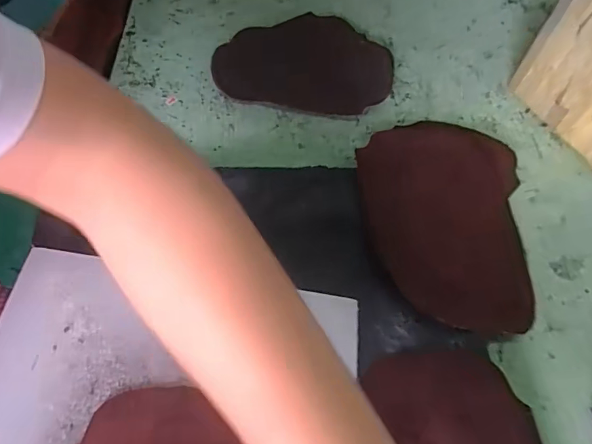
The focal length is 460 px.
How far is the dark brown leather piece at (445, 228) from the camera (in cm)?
34.2
